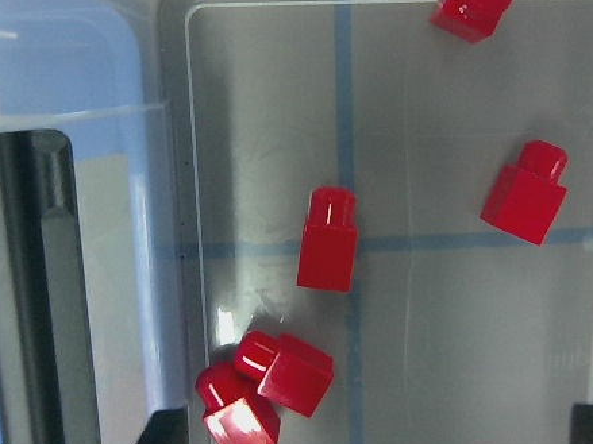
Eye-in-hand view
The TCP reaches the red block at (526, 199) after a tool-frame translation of 4 inches to the right, 1 inch up and 8 inches forward.
